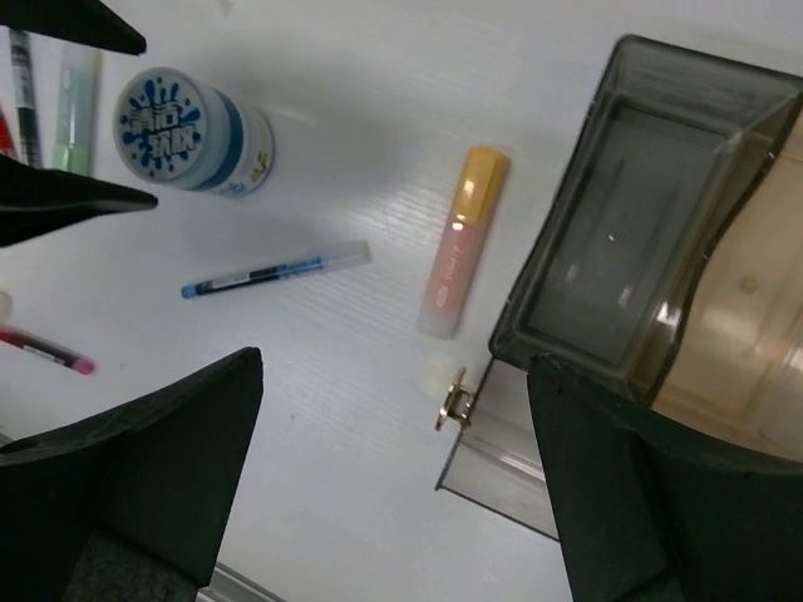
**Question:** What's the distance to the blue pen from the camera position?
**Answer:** 33.3 cm

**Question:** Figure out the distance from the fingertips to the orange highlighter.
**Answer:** 15.7 cm

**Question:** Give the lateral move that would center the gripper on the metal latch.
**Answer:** right 3.0 cm

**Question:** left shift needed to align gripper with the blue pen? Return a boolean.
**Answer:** true

